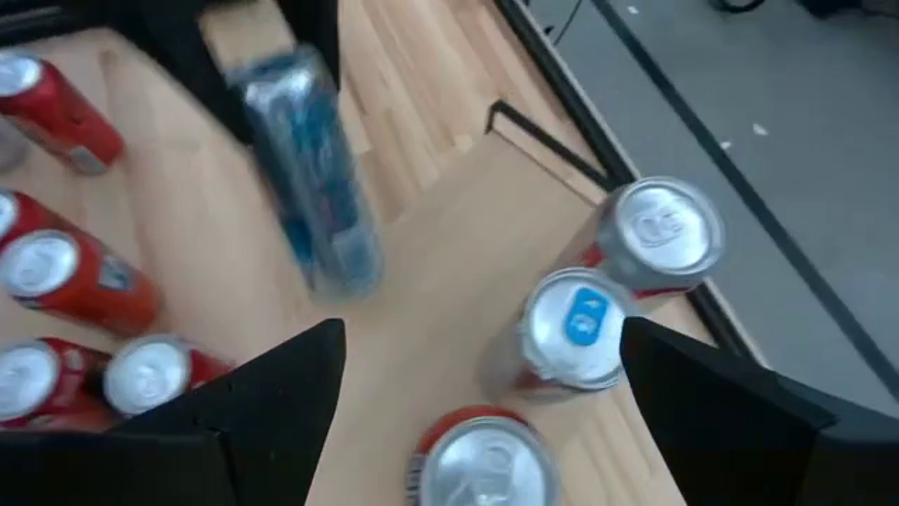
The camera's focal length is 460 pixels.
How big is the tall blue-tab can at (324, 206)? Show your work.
Physical size ≈ 13.6 cm
Edges: (273, 56), (355, 296)
Size in the image = √((355 - 273)² + (296 - 56)²) = 254 px
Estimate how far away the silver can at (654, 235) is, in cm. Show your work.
Physical size ≈ 6.0 cm
Edges: (602, 205), (712, 269)
Size in the image = √((712 - 602)² + (269 - 205)²) = 127 px
Distance = focal length × physical size / size in the image = 460 × 6.0 / 127 = 21.7 cm
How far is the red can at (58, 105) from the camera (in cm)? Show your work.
Physical size ≈ 6.2 cm
Edges: (30, 137), (75, 88)
Size in the image = √((75 - 30)² + (137 - 88)²) = 67 px
Distance = focal length × physical size / size in the image = 460 × 6.2 / 67 = 42.6 cm
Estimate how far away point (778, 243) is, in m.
1.541
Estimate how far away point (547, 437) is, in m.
0.298
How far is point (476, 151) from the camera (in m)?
0.381
